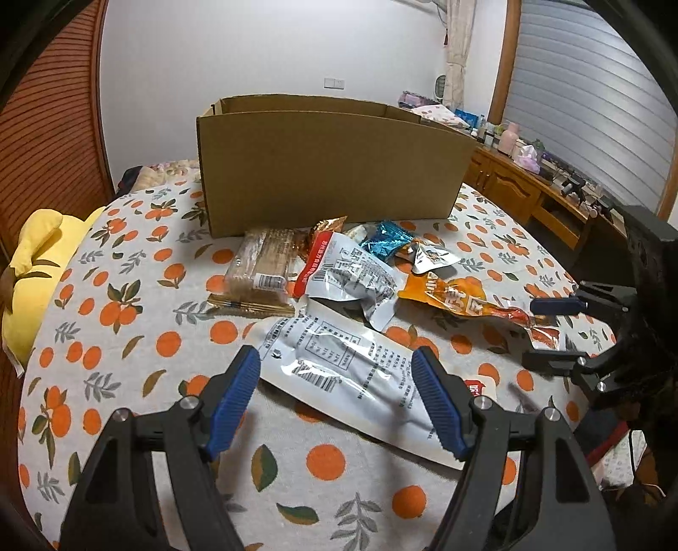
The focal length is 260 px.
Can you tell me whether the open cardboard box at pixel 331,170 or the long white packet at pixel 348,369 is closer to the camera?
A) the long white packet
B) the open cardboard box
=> A)
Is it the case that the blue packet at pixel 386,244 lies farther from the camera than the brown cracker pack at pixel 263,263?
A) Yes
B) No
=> A)
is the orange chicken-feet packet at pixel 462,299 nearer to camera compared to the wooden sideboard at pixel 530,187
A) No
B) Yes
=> B)
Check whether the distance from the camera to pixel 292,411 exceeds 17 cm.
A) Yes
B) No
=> B)
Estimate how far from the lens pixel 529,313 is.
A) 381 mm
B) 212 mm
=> B)
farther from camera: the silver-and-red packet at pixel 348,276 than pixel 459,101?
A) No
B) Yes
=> A)
